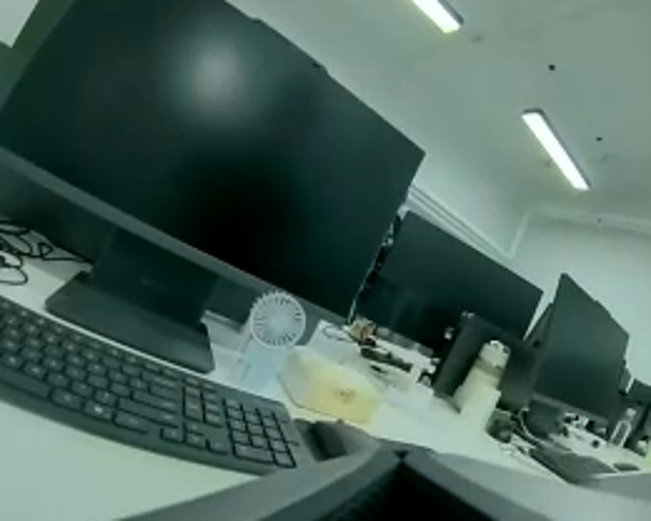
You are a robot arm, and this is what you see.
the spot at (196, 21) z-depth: 435 millimetres.
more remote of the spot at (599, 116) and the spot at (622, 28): The spot at (599, 116).
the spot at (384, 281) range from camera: 1115 millimetres.
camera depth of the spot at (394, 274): 1119 millimetres.
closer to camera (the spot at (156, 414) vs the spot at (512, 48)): The spot at (156, 414).
